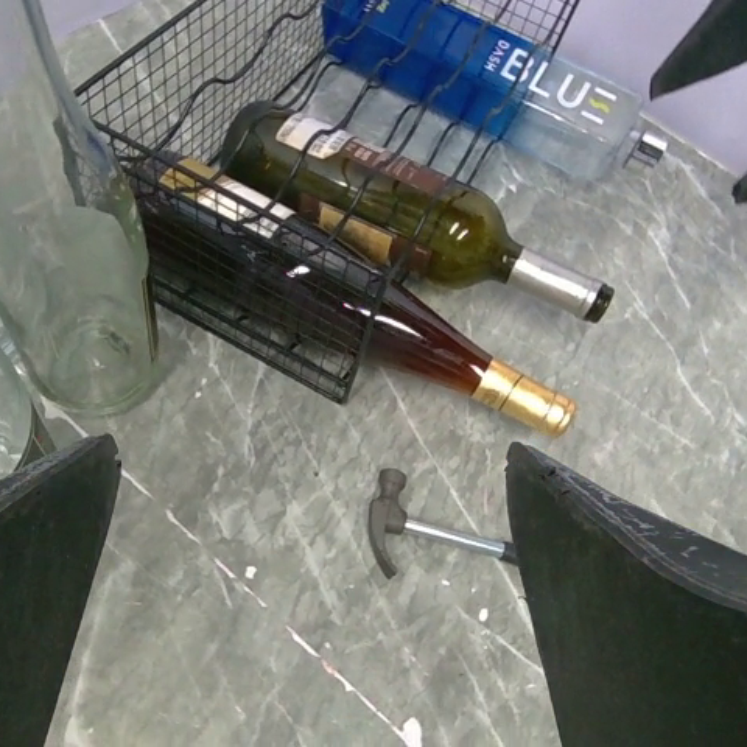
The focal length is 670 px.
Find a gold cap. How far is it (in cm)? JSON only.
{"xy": [515, 396], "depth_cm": 42.5}
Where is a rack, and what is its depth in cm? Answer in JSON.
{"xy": [235, 53], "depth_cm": 61.9}
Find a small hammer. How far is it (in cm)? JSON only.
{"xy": [386, 517], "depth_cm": 41.0}
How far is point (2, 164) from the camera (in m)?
0.272
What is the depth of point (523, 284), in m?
0.464
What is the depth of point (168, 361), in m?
0.455
